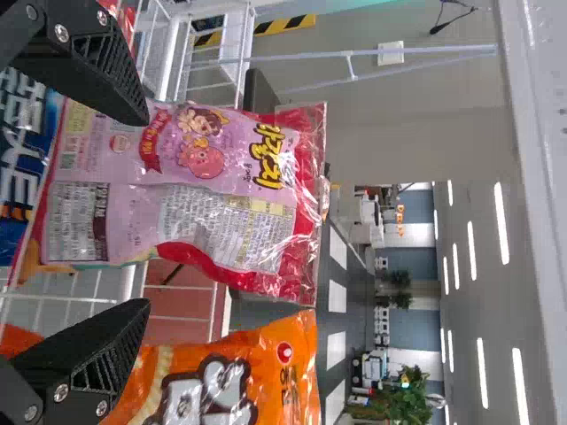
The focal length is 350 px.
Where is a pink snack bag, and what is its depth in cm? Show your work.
Location: (133, 160)
Endpoints: (49, 171), (326, 206)
Size in pixels = sqrt((326 - 49)^2 + (206 - 171)^2) = 279 px
True size ≈ 20.9 cm
Depth = focal length * true size / size in pixels = 350 * 20.9 / 279 = 26.2 cm
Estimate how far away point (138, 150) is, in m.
0.245
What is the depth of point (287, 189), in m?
0.275
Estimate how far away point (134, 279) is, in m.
0.335
